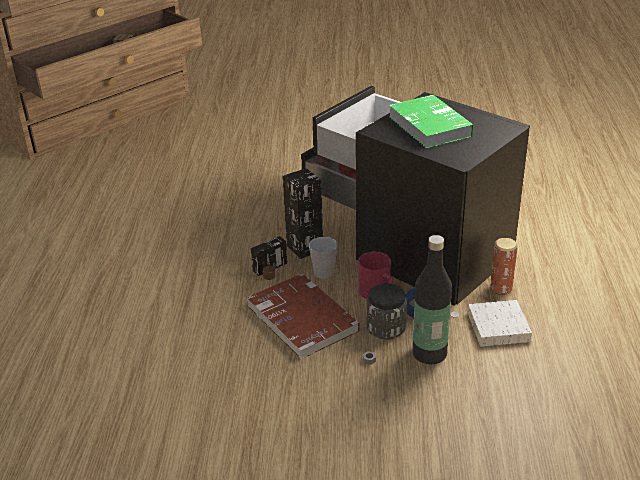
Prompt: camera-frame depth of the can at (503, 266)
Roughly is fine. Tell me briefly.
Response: Roughly 2.0 m from the viewpoint.

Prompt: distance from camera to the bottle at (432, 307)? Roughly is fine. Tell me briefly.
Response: It's roughly 1.8 m from the lens.

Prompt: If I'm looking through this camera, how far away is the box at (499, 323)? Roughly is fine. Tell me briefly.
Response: Roughly 2.0 m from the viewpoint.

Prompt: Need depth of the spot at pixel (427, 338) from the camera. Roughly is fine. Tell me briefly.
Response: Roughly 1.9 m from the viewpoint.

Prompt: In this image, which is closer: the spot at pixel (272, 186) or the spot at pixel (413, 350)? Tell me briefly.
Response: The spot at pixel (413, 350) is nearer the lens.

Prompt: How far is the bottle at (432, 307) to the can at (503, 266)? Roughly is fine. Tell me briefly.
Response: My estimate is 0.3 m.

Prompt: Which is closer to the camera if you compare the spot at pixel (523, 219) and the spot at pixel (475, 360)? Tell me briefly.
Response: That's the spot at pixel (475, 360).

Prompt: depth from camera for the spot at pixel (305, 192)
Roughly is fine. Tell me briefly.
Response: It's 2.1 m away.

